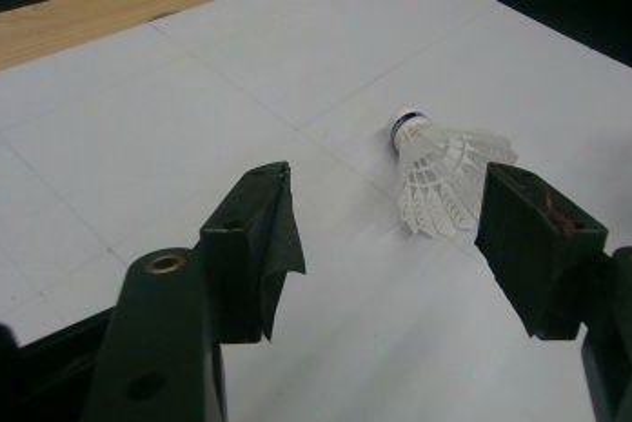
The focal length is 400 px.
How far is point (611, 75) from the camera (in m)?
0.340
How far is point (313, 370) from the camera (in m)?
0.164
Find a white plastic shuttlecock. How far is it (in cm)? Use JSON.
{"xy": [422, 137], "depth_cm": 21.1}
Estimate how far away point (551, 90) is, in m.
0.312
